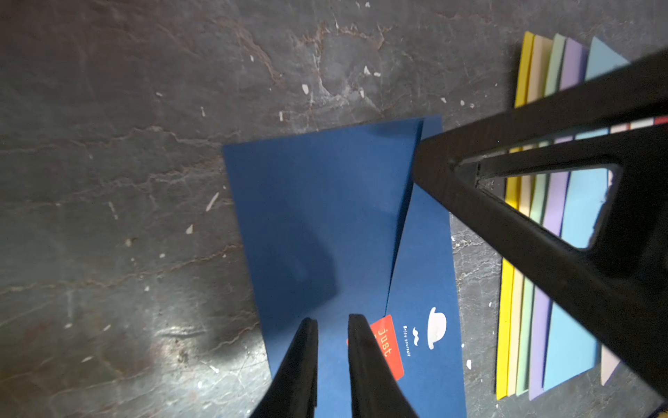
Need the closer of the point at (x=68, y=65) and the point at (x=424, y=232) to the camera.
Answer: The point at (x=68, y=65), I think.
So how far is the point at (x=376, y=65) from the point at (x=97, y=107), in cm?
Answer: Estimated: 10.9 cm.
For this photo, is the point at (x=97, y=107) or the point at (x=376, y=65) closer to the camera?
Answer: Should be the point at (x=97, y=107).
How much distance separates the camera from the point at (x=445, y=97), in cm?
Answer: 12.6 cm from the camera.
